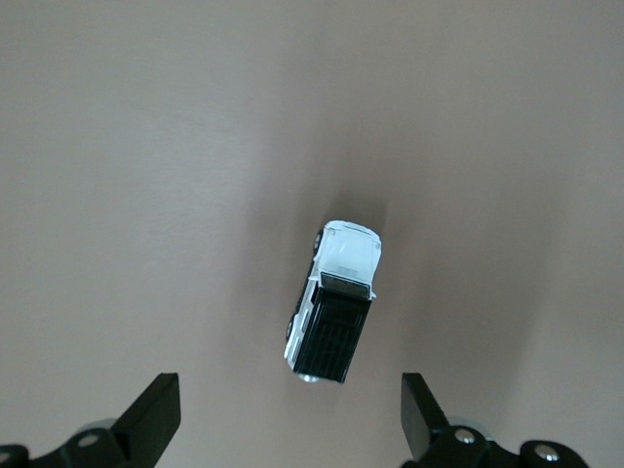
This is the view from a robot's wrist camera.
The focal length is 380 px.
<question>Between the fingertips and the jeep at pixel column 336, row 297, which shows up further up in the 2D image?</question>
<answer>The jeep at pixel column 336, row 297.</answer>
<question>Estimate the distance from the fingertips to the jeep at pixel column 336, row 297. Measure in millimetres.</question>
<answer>124 millimetres.</answer>
